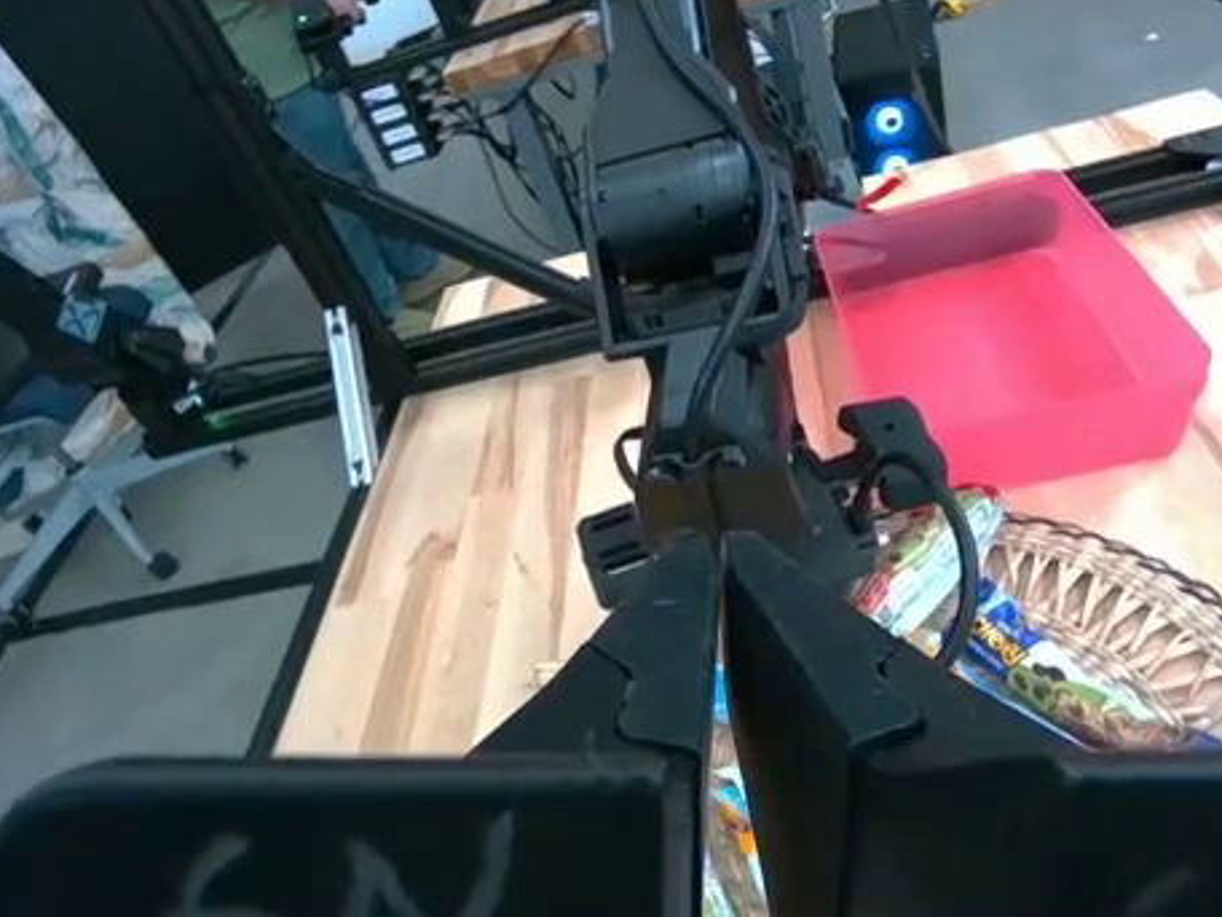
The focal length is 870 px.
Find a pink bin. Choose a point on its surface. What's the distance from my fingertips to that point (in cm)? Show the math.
Where the fingertips would meet: at (731, 577), depth ~ 10.9 cm
Pink bin: at (1014, 325), depth ~ 63.0 cm
Forward = object depth - fingertip depth = 63.0 - 10.9 = 52.1 cm
Right of the fingertips ~ 25.5 cm
Down from the fingertips ~ -9.3 cm
Straight-line distance = sqrt(forward**2 + right**2 + down**2) = sqrt(52.1**2 + 25.5**2 + (-9.3)**2) = 58.7 cm
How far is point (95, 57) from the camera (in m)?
2.807
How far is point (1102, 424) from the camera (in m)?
0.487
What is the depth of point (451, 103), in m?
1.765
